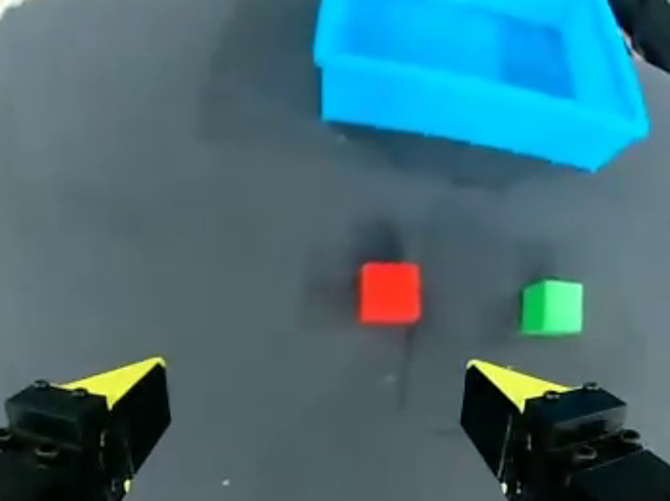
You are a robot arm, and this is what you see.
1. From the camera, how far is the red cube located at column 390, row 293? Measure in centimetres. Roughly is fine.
21
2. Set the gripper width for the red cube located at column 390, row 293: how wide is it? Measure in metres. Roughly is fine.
0.03
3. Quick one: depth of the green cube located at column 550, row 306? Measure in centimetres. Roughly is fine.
21
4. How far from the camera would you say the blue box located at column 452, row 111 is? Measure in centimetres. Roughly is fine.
24
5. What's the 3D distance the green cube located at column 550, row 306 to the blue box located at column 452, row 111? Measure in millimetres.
136
